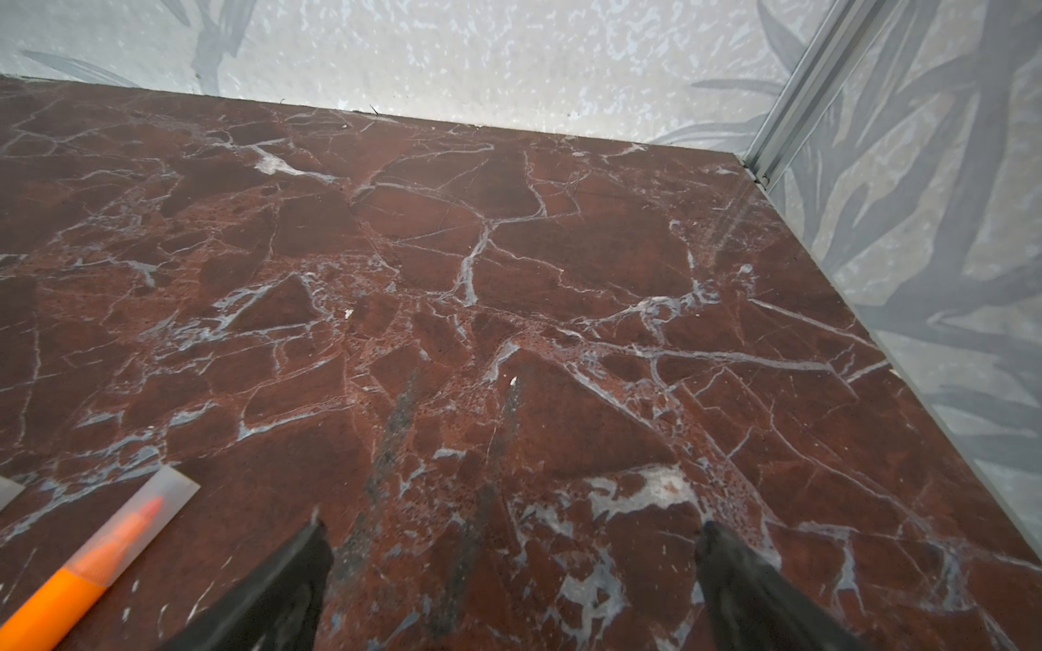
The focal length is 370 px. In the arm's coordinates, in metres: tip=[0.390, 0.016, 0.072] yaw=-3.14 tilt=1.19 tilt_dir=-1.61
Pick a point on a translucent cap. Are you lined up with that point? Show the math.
Translucent cap: pixel (170, 491)
Going straight down, the gripper lands at: (487, 582)
Error right in the image ≈ -0.123 m
Error up in the image ≈ 0.024 m
Image right, in the arm's axes = (cos(yaw), sin(yaw)) = (cos(-3.14), sin(-3.14)) = (-1.000, -0.002)
Image up, in the arm's axes = (-sin(yaw), cos(yaw)) = (0.002, -1.000)
Move = error right × image right + error up × image up = -0.123 × (-1.000, -0.002) + 0.024 × (0.002, -1.000) = (0.123, -0.024) m
Target = tip + move = (0.390, 0.016) + (0.123, -0.024) = (0.513, -0.008) m
Length of the move = √(0.123² + (-0.024)²) = 0.125 m
Lined up (within 0.02 m)? 0.125 ≥ 0.02, so no
